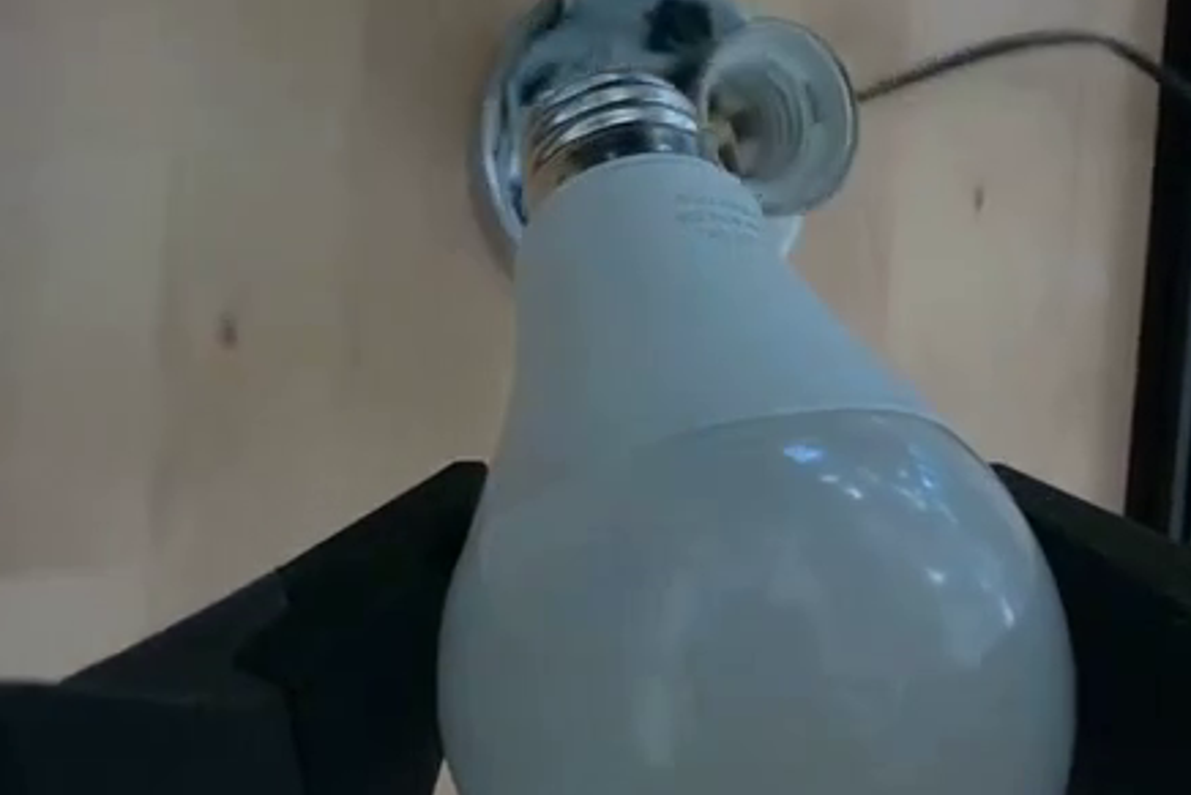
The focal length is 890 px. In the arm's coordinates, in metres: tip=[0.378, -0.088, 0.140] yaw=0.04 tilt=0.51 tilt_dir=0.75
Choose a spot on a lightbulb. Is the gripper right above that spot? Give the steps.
Lightbulb: pixel (755, 501)
Spot straight below the gripper: (472, 393)
Offset right in the image ≈ -0.017 m (as if seen from straight overhead; perspective puts the point's pixel right of the landing spot)
Offset up in the image ≈ 0.008 m (as if seen from straight overhead; perspective puts the point's pixel below the landing spot)
Image right, in the arm's axes = (cos(yaw), sin(yaw)) = (cos(0.04), sin(0.04)) = (0.999, 0.040)
Image up, in the arm's axes = (-sin(yaw), cos(yaw)) = (-0.040, 0.999)
Move = offset right · image right + offset up · image up = -0.017 · (0.999, 0.040) + 0.008 · (-0.040, 0.999) = (-0.017, 0.007) m
Target = tip + move = (0.378, -0.088) + (-0.017, 0.007) = (0.361, -0.081) m
Distance to move = √((-0.017)² + 0.007²) = 0.018 m
Lined up (within 0.02 m)? 0.018 < 0.02, so yes
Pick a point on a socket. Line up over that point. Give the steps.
Socket: pixel (768, 105)
Spot straight below the gripper: (472, 393)
Offset right in the image ≈ 0.049 m
Offset up in the image ≈ 0.067 m
Image right, in the arm's axes = (cos(yaw), sin(yaw)) = (cos(0.04), sin(0.04)) = (0.999, 0.040)
Image up, in the arm's axes = (-sin(yaw), cos(yaw)) = (-0.040, 0.999)
Move = offset right · image right + offset up · image up = 0.049 · (0.999, 0.040) + 0.067 · (-0.040, 0.999) = (0.046, 0.069) m
Target = tip + move = (0.378, -0.088) + (0.046, 0.069) = (0.424, -0.019) m
Distance to move = √(0.046² + 0.069²) = 0.083 m
Lined up already (within 0.02 m)? 0.083 ≥ 0.02, so no
